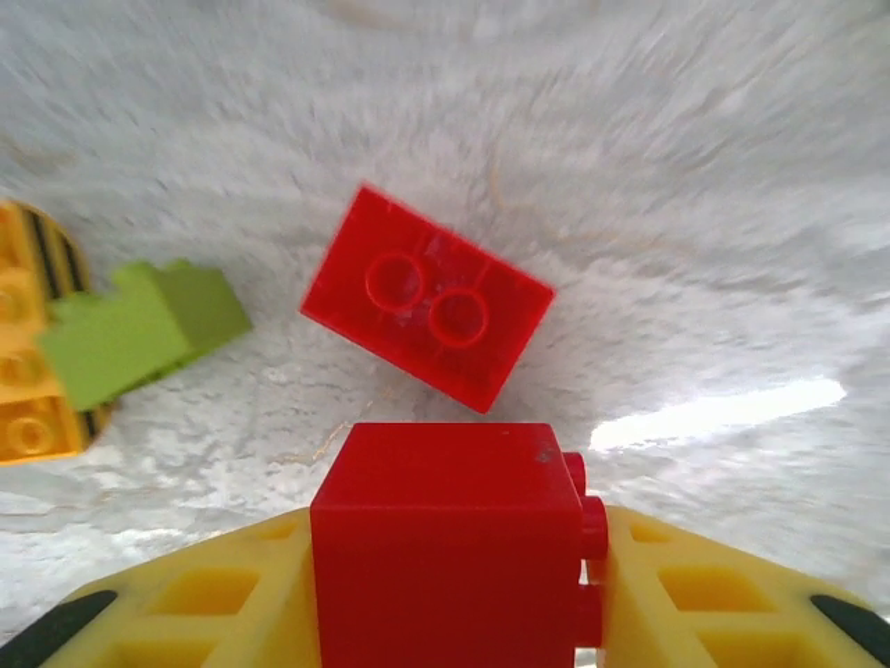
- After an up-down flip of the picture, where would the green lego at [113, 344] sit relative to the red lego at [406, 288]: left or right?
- Left.
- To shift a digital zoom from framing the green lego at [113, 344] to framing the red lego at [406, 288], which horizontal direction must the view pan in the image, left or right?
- Right.
